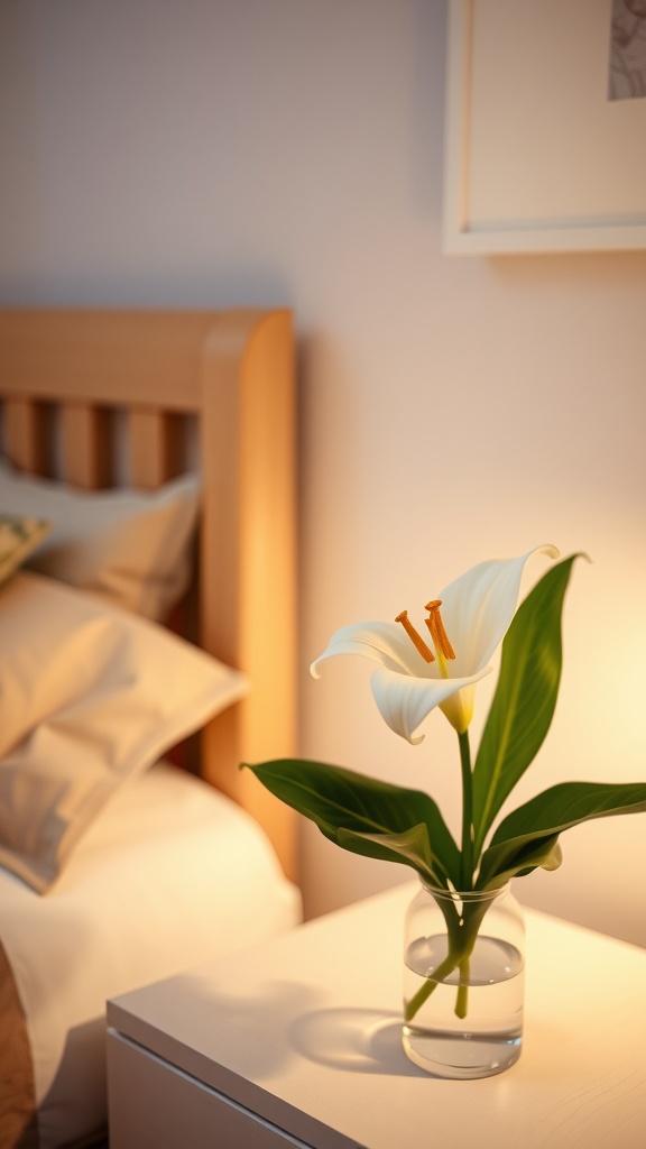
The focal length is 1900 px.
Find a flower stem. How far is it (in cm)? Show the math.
Location: (467, 811)
Edges: (465, 729), (468, 889)
Span in pixels = sqrt((468 - 465)^2 + (889 - 729)^2) = 160 px
Real span: about 10.1 cm
Depth = focal length * real span / span in pixels = 1900 * 10.1 / 160 = 119.9 cm
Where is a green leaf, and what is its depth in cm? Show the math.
Location: (519, 698)
Edges: (476, 856), (572, 555)
Span in pixels = sqrt((572 - 476)^2 + (856 - 555)^2) = 316 px
Real span: about 21.0 cm
Depth = focal length * real span / span in pixels = 1900 * 21.0 / 316 = 126.3 cm
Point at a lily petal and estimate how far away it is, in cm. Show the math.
Location: (482, 608)
Edges: (451, 671), (545, 543)
Span in pixels = sqrt((545 - 451)^2 + (671 - 543)^2) = 159 px
Real span: about 9.9 cm
Depth = focal length * real span / span in pixels = 1900 * 9.9 / 159 = 118.3 cm
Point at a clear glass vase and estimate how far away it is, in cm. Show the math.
Location: (464, 983)
Edges: (462, 1077), (464, 893)
Span in pixels = sqrt((464 - 462)^2 + (1077 - 893)^2) = 184 px
Real span: about 11.6 cm
Depth = focal length * real span / span in pixels = 1900 * 11.6 / 184 = 119.8 cm
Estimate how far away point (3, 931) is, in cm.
136.7
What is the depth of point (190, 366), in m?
1.640
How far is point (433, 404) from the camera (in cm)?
152.7
